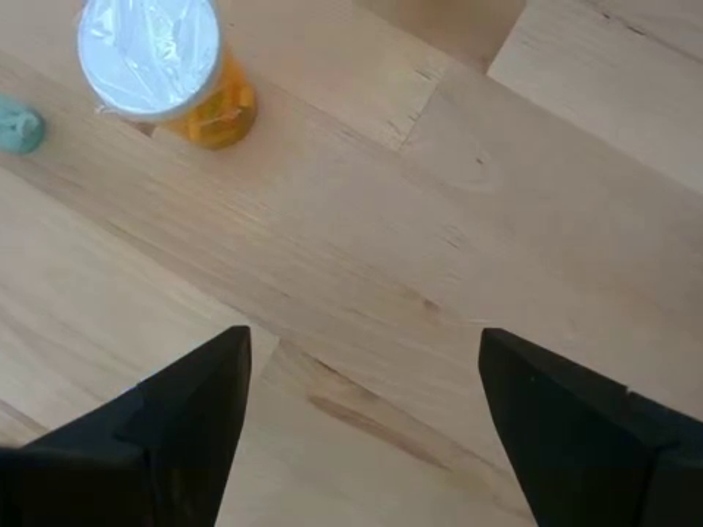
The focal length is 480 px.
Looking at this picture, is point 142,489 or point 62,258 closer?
point 142,489

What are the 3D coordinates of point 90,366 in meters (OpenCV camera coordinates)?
(-0.121, 0.048, 0.211)

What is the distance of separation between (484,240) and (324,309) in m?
0.075

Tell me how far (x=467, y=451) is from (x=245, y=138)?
0.168 metres

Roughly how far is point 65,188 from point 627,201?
0.810 ft

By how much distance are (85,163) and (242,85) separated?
0.270 feet

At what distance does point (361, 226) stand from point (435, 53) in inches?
3.16

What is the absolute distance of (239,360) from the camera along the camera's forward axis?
9.3cm

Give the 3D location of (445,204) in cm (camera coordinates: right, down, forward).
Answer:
(4.0, -2.5, 20.6)

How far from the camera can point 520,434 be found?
8.9 centimetres

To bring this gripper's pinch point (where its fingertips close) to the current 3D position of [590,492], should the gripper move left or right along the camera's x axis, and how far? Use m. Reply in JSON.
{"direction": "right", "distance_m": 0.031}

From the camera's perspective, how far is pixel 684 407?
20.4cm

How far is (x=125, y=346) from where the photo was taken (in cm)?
21.1

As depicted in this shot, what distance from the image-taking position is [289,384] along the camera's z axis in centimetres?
20.9

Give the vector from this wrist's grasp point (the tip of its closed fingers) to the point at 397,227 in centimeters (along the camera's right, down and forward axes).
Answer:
(1.5, -3.4, 9.7)

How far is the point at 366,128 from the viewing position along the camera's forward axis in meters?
0.206

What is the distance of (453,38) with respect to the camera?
20.4 centimetres

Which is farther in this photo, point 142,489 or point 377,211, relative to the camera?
point 377,211

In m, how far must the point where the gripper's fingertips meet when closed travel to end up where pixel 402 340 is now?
0.100

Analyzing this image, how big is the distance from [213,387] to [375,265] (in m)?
0.134

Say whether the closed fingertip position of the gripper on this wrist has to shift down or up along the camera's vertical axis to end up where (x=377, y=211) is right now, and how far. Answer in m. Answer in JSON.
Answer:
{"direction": "up", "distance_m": 0.041}

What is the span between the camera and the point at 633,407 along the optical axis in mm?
70

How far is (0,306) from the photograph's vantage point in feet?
0.695

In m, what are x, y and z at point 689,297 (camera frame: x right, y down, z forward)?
(0.140, 0.014, 0.204)

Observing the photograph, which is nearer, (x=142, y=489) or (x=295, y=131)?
(x=142, y=489)
